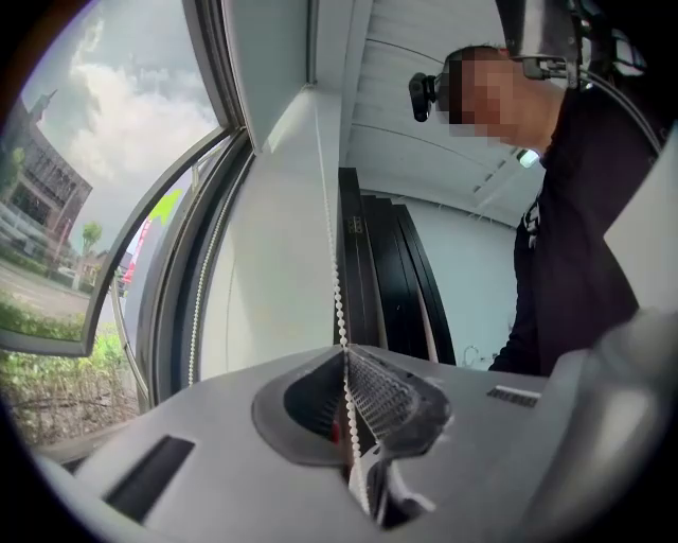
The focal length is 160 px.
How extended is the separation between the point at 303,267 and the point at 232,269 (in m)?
0.139

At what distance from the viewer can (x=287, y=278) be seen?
28.1cm

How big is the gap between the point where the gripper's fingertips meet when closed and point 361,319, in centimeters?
23.1

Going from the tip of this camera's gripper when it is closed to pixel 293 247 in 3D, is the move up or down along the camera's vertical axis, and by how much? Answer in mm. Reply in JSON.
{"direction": "up", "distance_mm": 100}

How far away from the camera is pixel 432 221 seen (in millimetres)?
1758

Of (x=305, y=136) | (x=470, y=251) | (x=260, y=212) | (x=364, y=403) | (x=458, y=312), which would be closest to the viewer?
(x=364, y=403)

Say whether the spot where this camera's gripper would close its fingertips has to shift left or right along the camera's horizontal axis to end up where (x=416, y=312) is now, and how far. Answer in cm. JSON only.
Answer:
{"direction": "right", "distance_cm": 23.3}

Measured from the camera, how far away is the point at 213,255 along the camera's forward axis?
27.0 centimetres

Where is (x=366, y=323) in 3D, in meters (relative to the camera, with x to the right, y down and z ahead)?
(0.057, 0.112, 0.330)

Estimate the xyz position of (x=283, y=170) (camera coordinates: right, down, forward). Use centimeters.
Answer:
(-14.6, -26.5, 36.5)

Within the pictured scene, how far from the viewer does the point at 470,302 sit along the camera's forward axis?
146.0 cm

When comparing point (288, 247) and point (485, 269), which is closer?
point (288, 247)

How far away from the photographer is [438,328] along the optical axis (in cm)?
45.2

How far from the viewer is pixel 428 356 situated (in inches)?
16.55

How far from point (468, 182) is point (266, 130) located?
2.282 metres

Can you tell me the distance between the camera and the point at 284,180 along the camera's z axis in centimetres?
35.3

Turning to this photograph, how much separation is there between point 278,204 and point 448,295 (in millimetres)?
1741

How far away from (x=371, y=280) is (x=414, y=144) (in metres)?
1.692

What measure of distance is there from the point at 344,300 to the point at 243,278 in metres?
0.210

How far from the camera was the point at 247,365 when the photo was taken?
0.226m

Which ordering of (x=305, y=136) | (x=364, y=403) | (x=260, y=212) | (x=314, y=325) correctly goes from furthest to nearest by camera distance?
(x=305, y=136) → (x=260, y=212) → (x=314, y=325) → (x=364, y=403)

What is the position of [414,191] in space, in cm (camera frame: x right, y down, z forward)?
(89.4, -95.2, 168.2)

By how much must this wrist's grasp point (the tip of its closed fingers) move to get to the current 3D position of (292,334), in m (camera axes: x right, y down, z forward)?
(-0.086, 0.052, 0.142)

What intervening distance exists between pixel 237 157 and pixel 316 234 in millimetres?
315

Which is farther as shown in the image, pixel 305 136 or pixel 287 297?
pixel 305 136

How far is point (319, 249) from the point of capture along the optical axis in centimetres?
30.5

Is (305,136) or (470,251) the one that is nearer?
(305,136)
